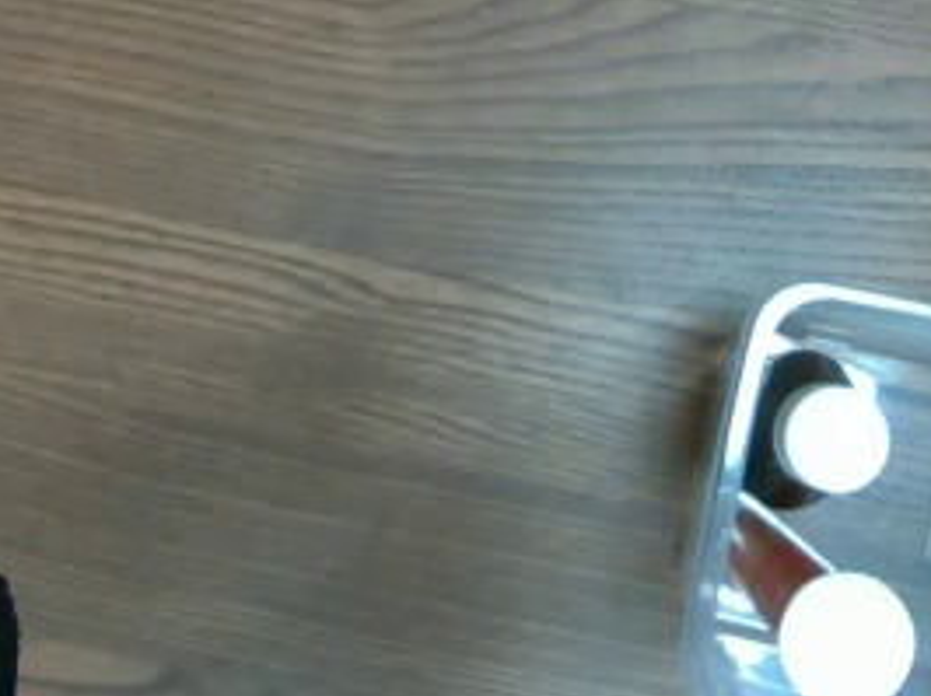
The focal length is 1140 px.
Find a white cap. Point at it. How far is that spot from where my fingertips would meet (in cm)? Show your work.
Where the fingertips would meet: pixel (544, 639), depth ~ 9.5 cm
White cap: pixel (848, 631), depth ~ 28.6 cm
Forward = object depth - fingertip depth = 28.6 - 9.5 = 19.1 cm
Right of the fingertips ~ 7.5 cm
Down from the fingertips ~ 6.6 cm
Straight-line distance = sqrt(forward**2 + right**2 + down**2) = sqrt(19.1**2 + 7.5**2 + 6.6**2) = 21.6 cm
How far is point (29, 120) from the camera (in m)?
0.433
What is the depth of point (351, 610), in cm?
41.7
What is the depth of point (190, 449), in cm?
42.2
